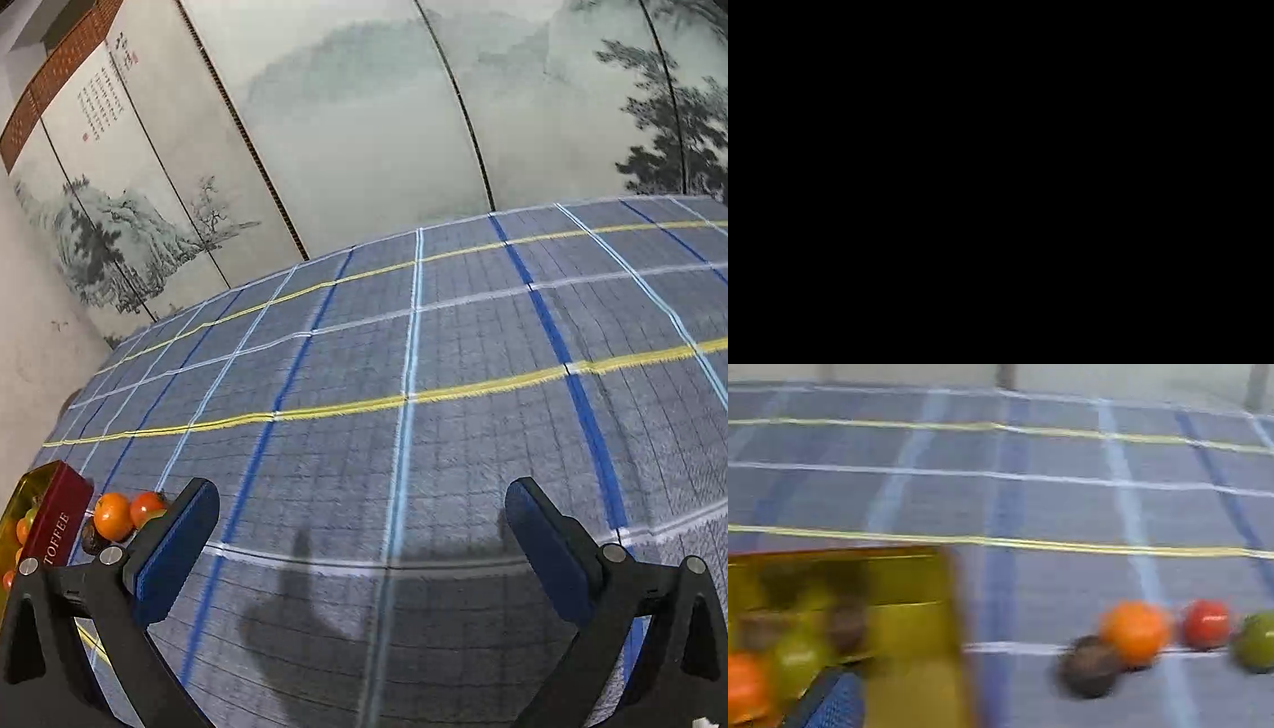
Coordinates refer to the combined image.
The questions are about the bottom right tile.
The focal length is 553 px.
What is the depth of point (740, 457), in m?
0.498
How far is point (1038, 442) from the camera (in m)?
0.587
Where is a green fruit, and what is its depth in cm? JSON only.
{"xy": [1261, 642], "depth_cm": 32.2}
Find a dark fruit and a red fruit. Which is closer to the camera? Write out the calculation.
Dark fruit: pixel (1090, 669), depth ≈ 30.0 cm
Red fruit: pixel (1206, 624), depth ≈ 33.8 cm
Compare the depths: 30.0 < 33.8
Closer to the camera: dark fruit
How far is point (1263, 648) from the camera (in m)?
0.321
